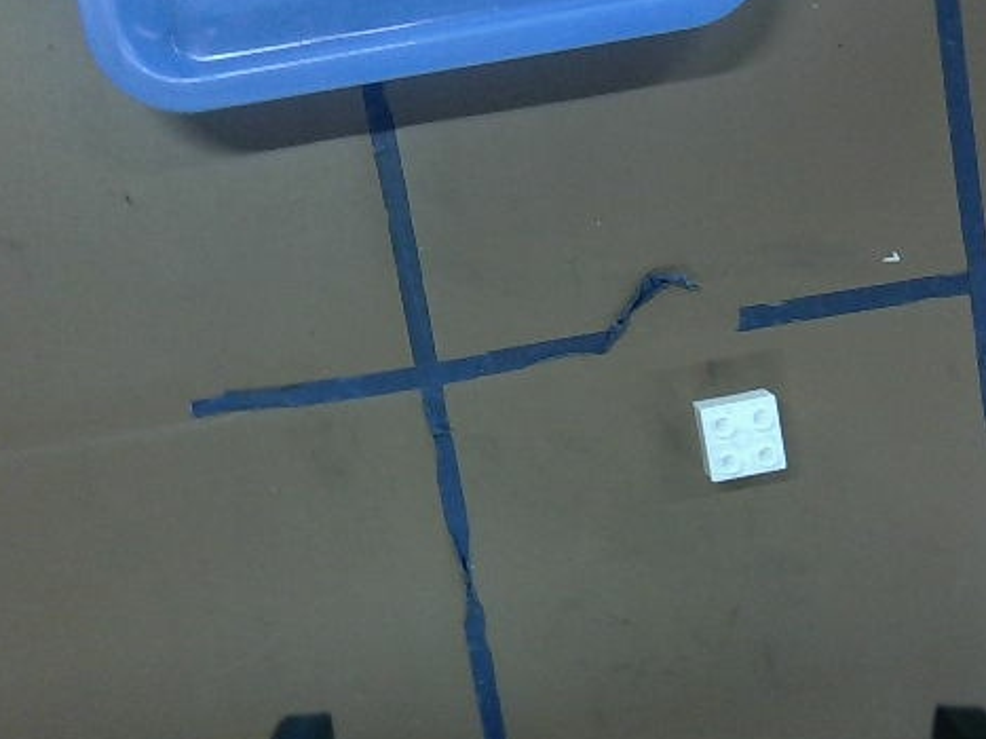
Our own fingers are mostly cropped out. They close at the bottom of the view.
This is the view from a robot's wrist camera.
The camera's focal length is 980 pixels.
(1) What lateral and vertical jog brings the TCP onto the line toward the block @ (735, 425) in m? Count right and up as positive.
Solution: +0.061, +0.013
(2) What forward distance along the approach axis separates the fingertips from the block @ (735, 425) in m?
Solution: 0.244
